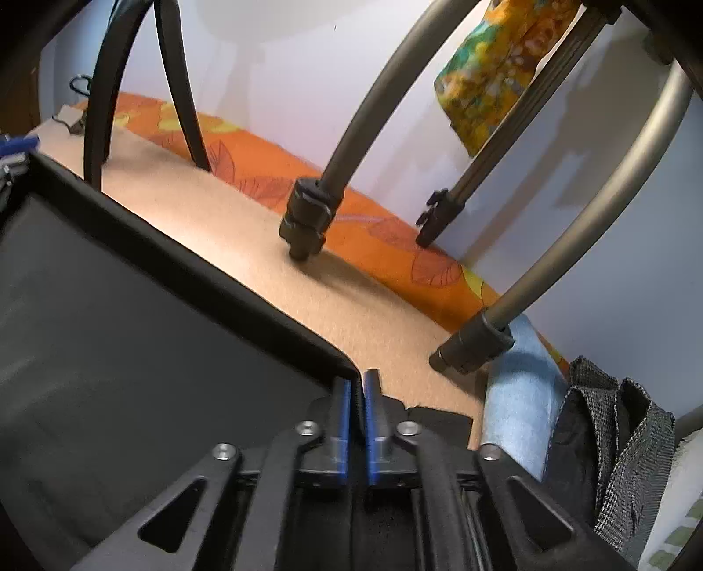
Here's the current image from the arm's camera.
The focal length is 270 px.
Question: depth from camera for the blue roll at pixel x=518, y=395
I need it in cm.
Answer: ~11.8 cm.

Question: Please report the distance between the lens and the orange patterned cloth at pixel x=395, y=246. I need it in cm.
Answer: ~18.7 cm.

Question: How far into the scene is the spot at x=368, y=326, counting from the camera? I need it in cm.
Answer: ~14.4 cm.

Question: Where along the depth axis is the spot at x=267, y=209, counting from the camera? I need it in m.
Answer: ~0.159 m.

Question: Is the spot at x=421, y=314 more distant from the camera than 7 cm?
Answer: Yes.

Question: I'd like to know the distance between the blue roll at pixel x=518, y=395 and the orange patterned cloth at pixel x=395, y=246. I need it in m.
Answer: ~0.127 m.

